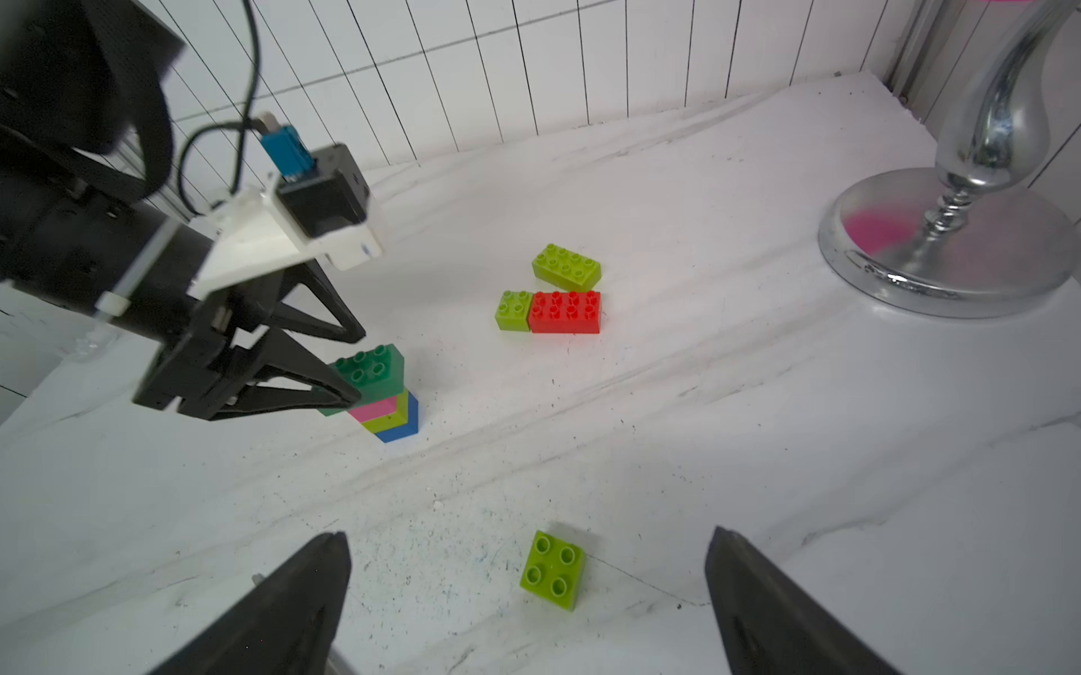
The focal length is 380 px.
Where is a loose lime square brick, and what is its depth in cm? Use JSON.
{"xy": [554, 568], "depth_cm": 23.0}
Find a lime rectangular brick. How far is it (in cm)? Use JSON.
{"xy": [566, 268], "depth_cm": 37.7}
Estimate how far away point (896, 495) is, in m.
0.23
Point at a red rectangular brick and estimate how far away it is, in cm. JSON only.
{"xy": [566, 312], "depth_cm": 33.9}
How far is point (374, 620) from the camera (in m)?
0.25
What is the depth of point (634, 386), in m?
0.31
